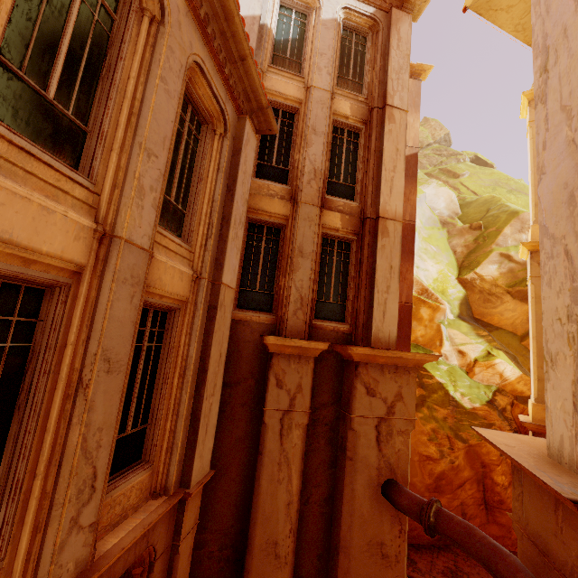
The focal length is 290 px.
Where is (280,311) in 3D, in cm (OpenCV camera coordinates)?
(-23, 60, 788)

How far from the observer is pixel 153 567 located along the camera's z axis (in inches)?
186

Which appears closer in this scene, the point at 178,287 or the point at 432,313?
the point at 178,287

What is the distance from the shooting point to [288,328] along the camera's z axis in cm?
774

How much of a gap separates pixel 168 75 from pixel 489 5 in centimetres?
1280

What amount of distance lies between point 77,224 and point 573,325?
281 inches

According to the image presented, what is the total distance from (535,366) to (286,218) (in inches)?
426

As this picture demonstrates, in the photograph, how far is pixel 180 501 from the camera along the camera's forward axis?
531cm

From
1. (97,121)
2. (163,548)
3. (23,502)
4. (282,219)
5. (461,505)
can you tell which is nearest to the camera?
(23,502)

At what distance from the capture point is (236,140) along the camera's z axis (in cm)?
647

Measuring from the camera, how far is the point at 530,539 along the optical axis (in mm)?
5086

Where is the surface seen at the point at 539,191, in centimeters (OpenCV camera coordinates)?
(511, -200, 589)

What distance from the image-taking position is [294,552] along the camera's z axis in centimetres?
692

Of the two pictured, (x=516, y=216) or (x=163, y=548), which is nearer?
(x=163, y=548)

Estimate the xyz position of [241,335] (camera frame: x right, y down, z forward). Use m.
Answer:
(-1.24, 1.22, 7.58)

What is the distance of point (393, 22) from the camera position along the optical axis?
9891 mm

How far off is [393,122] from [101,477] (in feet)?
36.5

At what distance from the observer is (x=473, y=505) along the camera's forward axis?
1221 cm

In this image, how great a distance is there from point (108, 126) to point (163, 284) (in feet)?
7.21

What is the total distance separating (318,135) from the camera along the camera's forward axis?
346 inches

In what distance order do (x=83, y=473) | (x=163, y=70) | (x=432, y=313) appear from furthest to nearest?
1. (x=432, y=313)
2. (x=163, y=70)
3. (x=83, y=473)

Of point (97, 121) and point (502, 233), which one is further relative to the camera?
point (502, 233)

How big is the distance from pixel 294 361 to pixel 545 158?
6.90 m
